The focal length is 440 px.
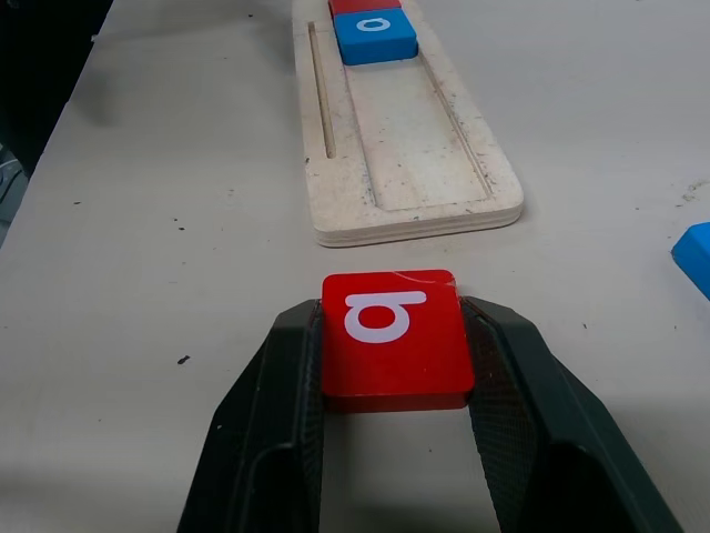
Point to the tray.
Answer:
[406, 143]

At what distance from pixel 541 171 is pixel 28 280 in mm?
152

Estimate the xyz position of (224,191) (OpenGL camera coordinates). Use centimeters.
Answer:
(-3.9, 2.3, -13.7)

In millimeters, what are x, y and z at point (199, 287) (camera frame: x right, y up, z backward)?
(-39, -5, -114)

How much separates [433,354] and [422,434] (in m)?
0.016

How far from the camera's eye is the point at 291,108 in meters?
0.164

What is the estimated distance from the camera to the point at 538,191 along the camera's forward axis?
0.418 feet

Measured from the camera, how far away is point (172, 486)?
0.083 metres

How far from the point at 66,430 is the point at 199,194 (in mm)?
74

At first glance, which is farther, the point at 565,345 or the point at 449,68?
the point at 449,68

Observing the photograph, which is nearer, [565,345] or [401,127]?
[565,345]

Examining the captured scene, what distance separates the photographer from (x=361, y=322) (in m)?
0.093

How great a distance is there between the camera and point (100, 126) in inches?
6.58

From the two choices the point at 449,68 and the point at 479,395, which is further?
the point at 449,68

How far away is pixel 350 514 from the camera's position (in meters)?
0.078

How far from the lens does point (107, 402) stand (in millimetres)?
95

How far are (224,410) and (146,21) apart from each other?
23.6cm

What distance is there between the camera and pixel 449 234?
4.67 inches
